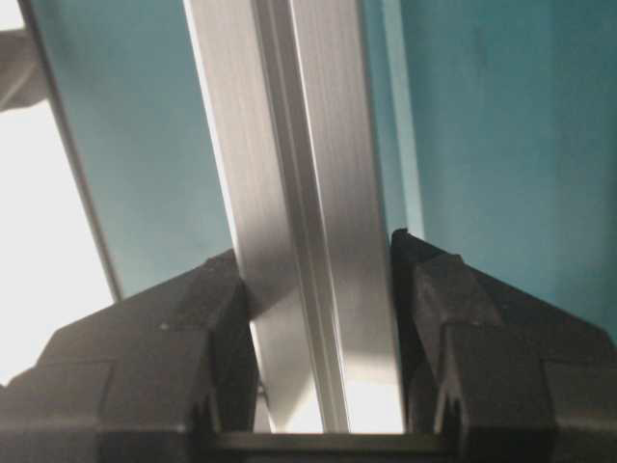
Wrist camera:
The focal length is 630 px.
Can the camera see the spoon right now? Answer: Nope
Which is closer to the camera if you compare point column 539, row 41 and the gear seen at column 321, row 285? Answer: No gear in view, so I can't say.
Quick one: depth of the rail seen at column 299, row 222, in centimeters? Answer: 11.9 cm from the camera.
